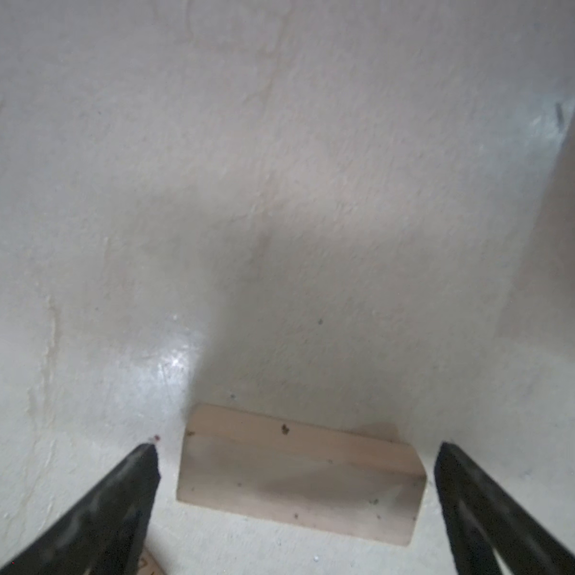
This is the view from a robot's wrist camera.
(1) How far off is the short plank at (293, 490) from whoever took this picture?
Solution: Its depth is about 9.6 cm.
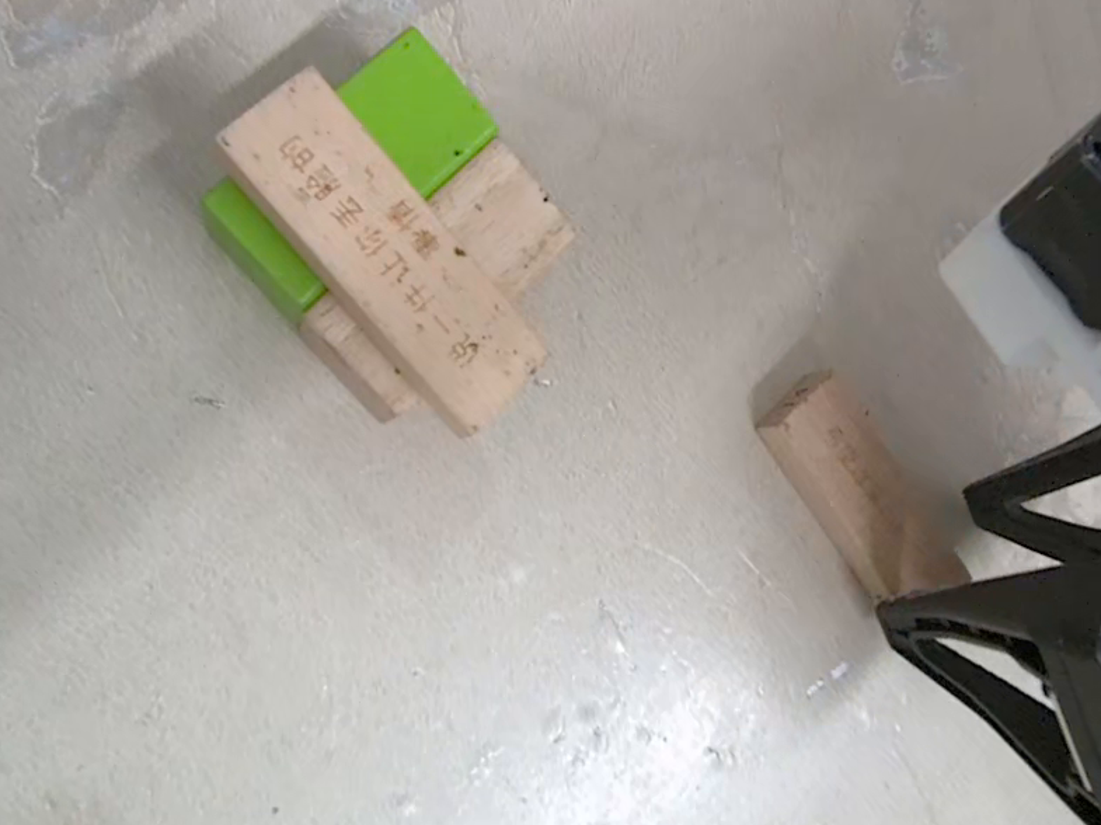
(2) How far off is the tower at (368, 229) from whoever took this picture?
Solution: Its depth is about 19.4 cm.
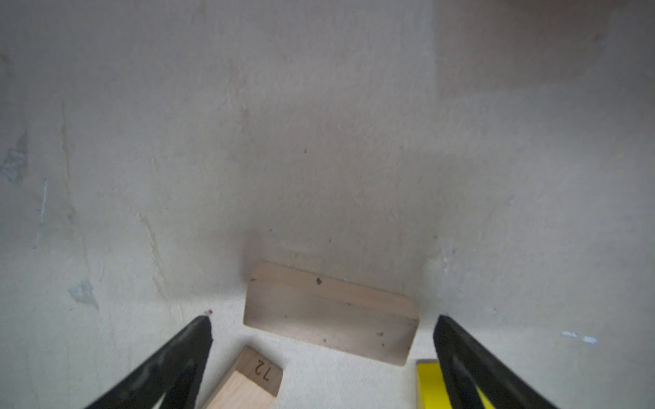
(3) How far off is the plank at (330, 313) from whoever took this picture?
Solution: Its depth is about 10.1 cm.
